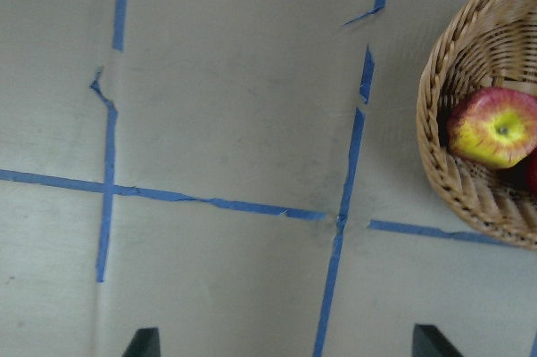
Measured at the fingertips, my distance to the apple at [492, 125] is 30 cm.
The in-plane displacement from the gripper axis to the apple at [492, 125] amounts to 19 cm to the right and 9 cm up.
